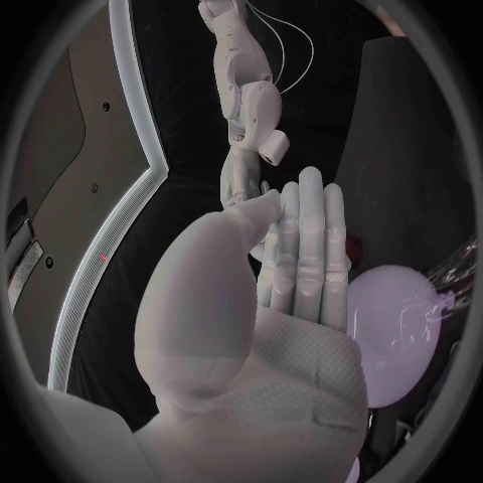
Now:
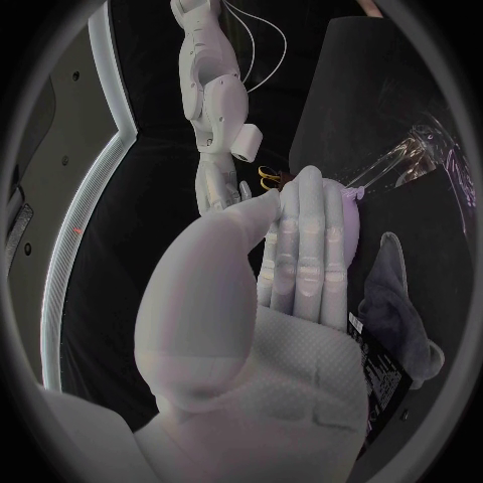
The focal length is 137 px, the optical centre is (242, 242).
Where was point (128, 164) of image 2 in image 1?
[158, 200]
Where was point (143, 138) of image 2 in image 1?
[174, 176]
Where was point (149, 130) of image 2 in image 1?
[180, 169]
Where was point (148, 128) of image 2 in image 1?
[179, 166]
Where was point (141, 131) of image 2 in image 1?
[172, 169]
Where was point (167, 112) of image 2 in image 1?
[198, 152]
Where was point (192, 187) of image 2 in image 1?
hidden
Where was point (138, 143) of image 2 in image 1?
[169, 180]
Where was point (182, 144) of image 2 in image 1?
[213, 185]
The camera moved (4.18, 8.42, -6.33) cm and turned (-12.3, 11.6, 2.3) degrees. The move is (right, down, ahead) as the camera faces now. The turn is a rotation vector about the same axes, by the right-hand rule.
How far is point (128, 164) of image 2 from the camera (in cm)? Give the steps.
Match in image 1: (158, 200)
Lens distortion: too large to triangulate
Depth by eye ≈ 103.5 cm
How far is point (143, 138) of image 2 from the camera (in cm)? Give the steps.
Match in image 1: (174, 176)
Lens distortion: too large to triangulate
Depth by eye ≈ 115.8 cm
